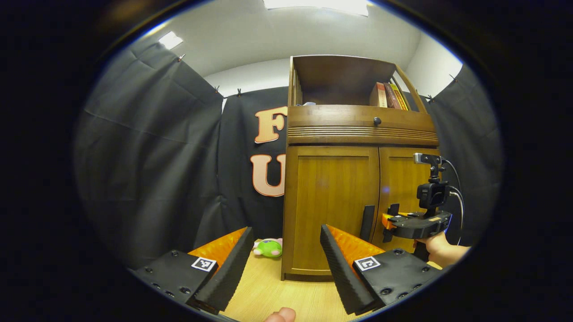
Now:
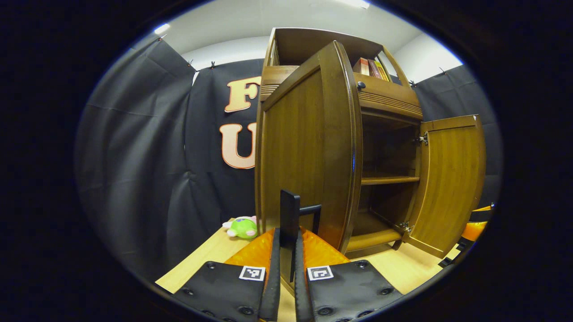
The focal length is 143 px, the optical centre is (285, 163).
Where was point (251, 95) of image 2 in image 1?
[279, 127]
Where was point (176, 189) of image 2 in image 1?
[207, 211]
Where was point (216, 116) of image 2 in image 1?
[247, 146]
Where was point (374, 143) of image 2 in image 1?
hidden
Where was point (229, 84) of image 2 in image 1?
[257, 114]
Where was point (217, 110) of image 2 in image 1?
[247, 140]
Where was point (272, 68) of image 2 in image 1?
[296, 108]
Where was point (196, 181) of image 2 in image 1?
[227, 204]
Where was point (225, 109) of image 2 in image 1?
[255, 140]
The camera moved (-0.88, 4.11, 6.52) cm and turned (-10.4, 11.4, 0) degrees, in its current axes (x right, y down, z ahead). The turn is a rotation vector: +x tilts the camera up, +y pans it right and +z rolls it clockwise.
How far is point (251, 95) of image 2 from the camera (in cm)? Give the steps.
Match in image 1: (279, 127)
Lens distortion: too large to triangulate
Depth ≈ 84.7 cm
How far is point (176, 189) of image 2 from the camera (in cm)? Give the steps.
Match in image 1: (207, 211)
Lens distortion: too large to triangulate
Depth ≈ 69.0 cm
